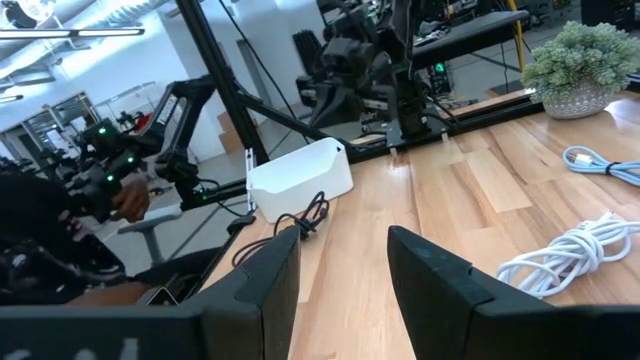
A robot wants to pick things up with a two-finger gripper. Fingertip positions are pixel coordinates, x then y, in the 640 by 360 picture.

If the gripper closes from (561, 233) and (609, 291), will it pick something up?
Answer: Yes

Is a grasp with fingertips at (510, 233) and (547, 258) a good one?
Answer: No

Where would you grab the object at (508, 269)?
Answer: [[520, 250], [589, 301]]

